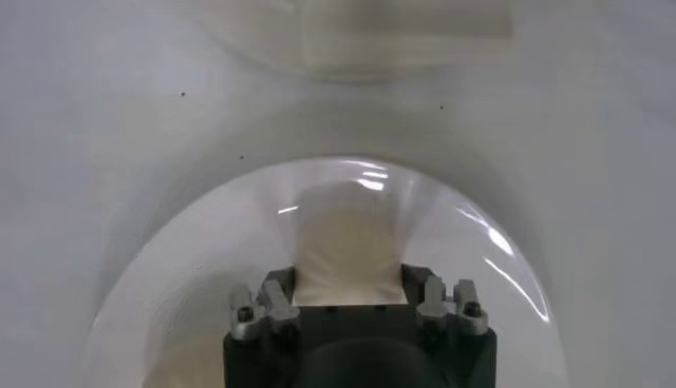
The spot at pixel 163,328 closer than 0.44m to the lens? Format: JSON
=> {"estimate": true}
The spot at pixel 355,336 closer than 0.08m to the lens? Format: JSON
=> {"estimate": false}
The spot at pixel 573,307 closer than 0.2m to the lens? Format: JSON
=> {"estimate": false}
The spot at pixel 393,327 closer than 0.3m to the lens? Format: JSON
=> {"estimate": true}
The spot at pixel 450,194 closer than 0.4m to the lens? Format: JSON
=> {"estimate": true}
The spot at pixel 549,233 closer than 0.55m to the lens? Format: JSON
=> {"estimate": true}
